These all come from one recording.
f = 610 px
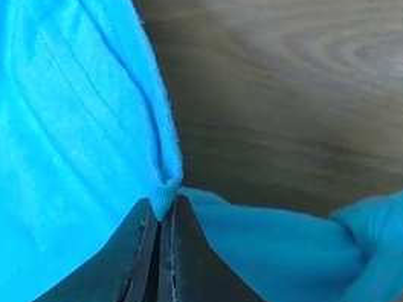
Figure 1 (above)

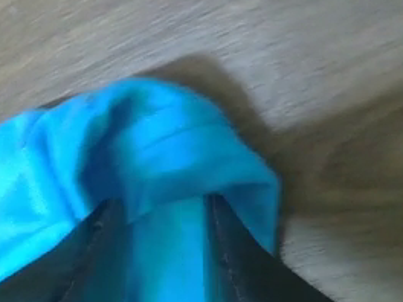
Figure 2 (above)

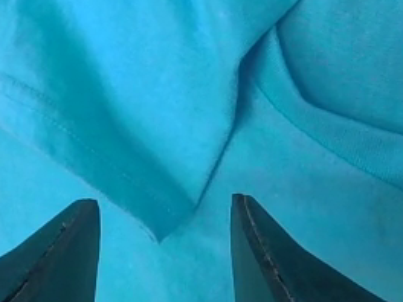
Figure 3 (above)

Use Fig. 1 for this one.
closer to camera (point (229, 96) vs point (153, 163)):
Point (153, 163)
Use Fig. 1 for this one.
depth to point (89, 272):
4 inches
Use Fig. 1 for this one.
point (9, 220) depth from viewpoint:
11 inches
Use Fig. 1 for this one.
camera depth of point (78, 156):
9 inches
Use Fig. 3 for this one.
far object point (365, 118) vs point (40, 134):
Point (40, 134)
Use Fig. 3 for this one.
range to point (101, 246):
10 inches
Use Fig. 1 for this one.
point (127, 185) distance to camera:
9 inches
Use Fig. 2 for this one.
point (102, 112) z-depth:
6 inches
